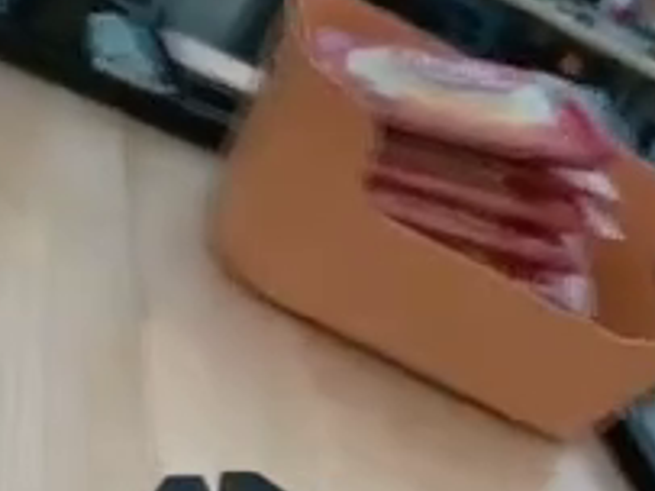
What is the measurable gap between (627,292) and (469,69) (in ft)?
0.577

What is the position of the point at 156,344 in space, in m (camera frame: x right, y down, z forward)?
(-0.075, 0.043, 0.452)

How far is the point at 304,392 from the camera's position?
490 millimetres

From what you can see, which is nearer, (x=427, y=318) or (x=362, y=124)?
(x=362, y=124)

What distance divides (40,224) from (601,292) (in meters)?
0.360

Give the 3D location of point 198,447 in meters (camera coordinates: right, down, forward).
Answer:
(-0.052, 0.080, 0.410)

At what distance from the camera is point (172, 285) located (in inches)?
19.65

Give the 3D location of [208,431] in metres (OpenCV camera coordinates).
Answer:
(-0.050, 0.076, 0.424)

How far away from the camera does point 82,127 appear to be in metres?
0.579

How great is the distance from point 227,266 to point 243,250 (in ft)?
0.063

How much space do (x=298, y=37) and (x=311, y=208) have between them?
8.1cm

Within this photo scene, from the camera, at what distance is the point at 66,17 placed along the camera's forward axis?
1.949 feet

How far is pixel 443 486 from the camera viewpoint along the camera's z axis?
493 millimetres

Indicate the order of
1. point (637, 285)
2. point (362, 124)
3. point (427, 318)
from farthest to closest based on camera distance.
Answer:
1. point (637, 285)
2. point (427, 318)
3. point (362, 124)

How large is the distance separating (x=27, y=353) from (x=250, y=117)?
204mm

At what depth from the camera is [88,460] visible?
367mm

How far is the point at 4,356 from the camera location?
1.265 feet

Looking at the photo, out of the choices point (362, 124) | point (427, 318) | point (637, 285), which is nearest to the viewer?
point (362, 124)

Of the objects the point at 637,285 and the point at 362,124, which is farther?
the point at 637,285

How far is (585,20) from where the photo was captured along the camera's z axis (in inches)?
126.51

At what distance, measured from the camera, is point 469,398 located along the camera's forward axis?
576 millimetres

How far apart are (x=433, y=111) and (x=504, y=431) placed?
175mm
